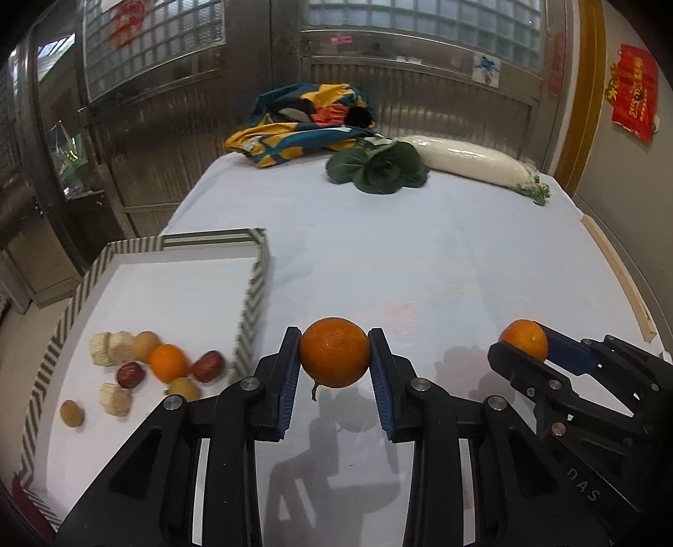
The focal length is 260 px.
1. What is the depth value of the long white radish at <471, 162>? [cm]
40.2
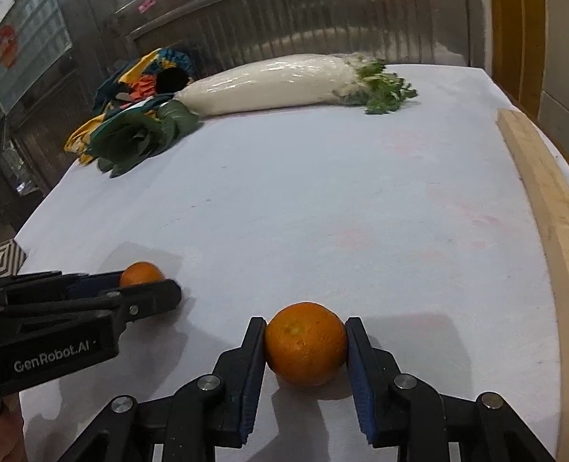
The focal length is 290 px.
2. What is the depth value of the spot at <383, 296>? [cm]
14.3
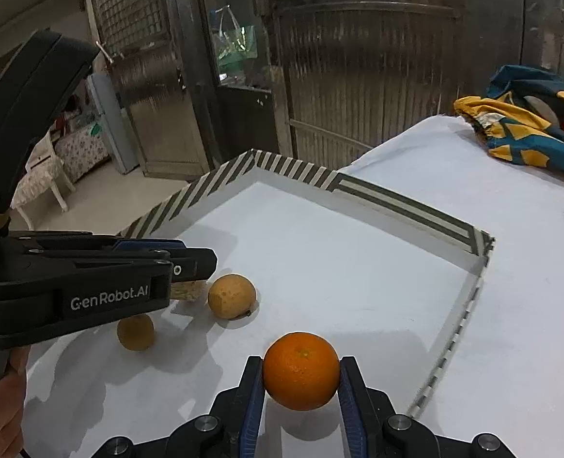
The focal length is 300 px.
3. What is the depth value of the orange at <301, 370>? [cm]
9.8
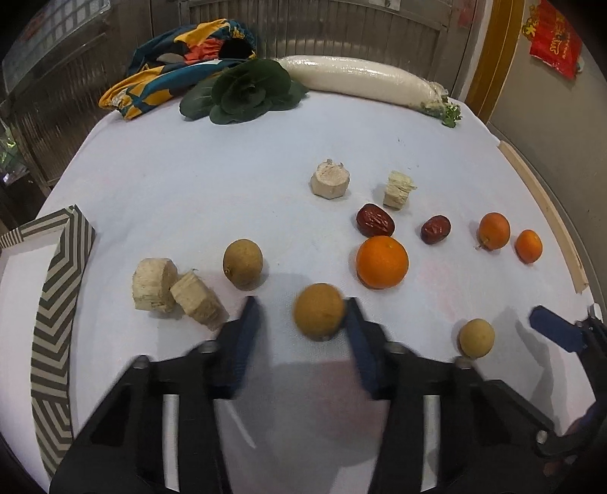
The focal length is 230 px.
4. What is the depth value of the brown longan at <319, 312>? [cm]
10.9
